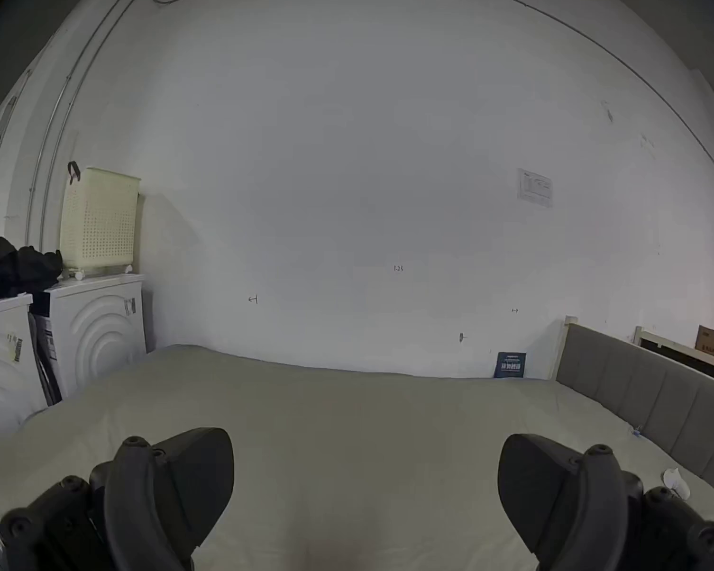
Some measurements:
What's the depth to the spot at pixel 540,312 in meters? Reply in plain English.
The camera is 1.172 m from the spot at pixel 540,312.
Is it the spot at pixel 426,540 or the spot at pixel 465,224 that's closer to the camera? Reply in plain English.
The spot at pixel 426,540, it seems.
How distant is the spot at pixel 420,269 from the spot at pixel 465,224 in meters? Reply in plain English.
approx 0.301 m
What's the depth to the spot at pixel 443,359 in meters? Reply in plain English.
Estimated at 1.194 m.
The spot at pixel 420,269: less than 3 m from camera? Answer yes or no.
yes
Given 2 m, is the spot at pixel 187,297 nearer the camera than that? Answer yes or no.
yes
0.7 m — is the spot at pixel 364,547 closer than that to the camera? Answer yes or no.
yes
